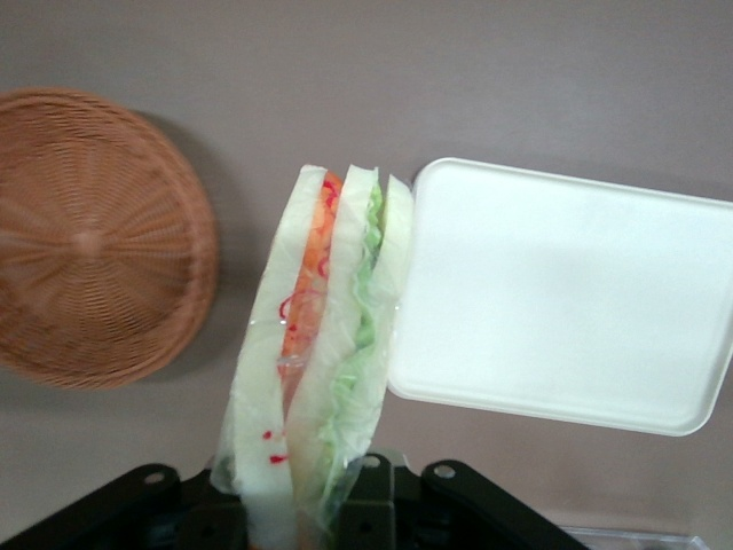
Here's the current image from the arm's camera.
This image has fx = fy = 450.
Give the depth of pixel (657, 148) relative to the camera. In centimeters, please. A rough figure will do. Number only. 45
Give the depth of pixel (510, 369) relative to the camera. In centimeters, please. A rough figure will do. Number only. 50
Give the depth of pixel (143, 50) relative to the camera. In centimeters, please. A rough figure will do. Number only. 44
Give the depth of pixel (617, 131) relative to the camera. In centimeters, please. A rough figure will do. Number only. 45
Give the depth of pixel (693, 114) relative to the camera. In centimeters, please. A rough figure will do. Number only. 44
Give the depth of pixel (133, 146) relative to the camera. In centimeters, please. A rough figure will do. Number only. 44
